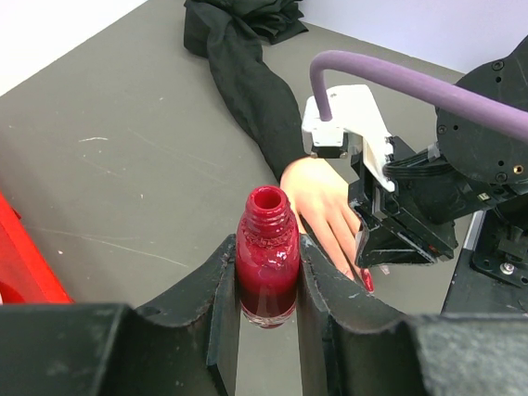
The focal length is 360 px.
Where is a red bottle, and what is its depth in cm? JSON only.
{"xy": [268, 258], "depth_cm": 10.2}
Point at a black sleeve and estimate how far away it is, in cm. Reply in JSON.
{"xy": [227, 14], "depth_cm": 59.3}
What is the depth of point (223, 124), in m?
0.54
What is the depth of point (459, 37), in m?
0.60
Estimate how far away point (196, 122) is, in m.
0.54
